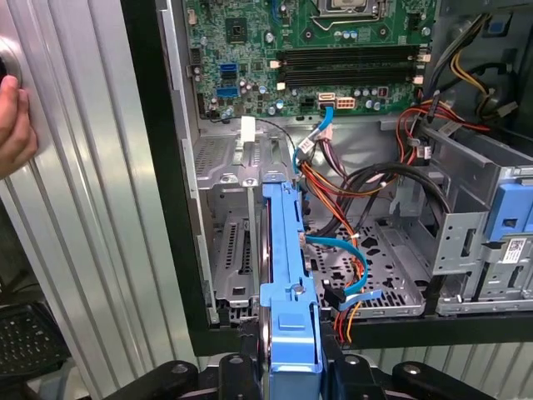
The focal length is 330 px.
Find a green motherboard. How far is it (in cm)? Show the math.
Pixel: (271, 57)
Edges: (191, 59), (429, 59)
Size in pixels = 429 - 191 = 238 px
True size ≈ 23.7 cm
Depth = focal length * true size / size in pixels = 330 * 23.7 / 238 = 32.9 cm
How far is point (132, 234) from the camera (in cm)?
45.1
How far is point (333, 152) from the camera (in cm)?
36.8
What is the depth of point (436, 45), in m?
0.342
